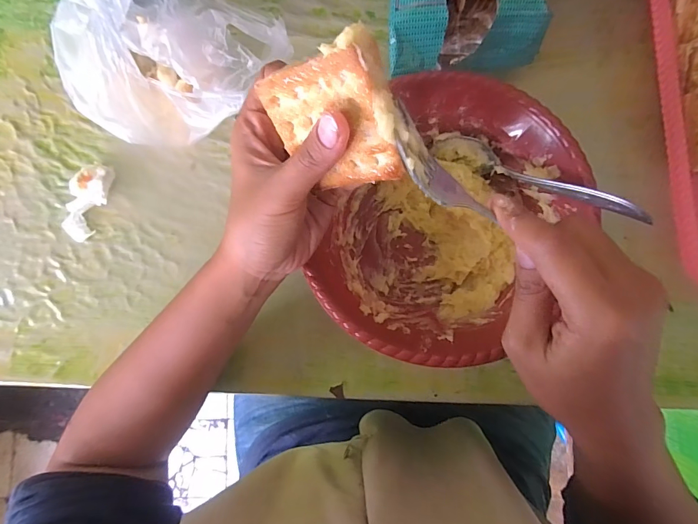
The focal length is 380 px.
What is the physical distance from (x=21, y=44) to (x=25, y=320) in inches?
10.91

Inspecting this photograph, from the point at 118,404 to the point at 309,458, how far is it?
7.24 inches

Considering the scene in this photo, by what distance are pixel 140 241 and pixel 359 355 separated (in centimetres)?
22.8

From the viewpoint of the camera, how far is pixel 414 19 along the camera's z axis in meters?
0.30

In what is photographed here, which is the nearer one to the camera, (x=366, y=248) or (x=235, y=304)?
(x=235, y=304)

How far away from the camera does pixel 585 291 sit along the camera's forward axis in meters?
0.17

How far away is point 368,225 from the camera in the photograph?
34.9 centimetres

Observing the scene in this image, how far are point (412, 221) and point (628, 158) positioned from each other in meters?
0.21

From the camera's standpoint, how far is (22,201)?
0.37 metres

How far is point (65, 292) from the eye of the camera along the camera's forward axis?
35.5 cm

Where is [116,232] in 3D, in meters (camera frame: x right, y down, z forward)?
(-0.218, -0.028, 0.360)

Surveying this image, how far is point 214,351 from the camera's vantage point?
276mm

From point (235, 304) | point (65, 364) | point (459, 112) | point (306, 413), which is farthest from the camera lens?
point (306, 413)

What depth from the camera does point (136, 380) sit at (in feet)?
0.89

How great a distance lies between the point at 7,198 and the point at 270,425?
382 millimetres

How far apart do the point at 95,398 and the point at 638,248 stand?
0.46 metres

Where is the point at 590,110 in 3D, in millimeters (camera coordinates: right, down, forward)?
(227, -142, 362)

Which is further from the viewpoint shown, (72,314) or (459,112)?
(72,314)

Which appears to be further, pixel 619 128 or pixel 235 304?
pixel 619 128

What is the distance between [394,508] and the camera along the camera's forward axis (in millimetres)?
253

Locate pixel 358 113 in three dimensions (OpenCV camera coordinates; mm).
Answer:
(5, -70, 180)

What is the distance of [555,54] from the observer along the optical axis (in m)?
0.36

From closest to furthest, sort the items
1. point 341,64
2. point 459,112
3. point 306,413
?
point 341,64
point 459,112
point 306,413
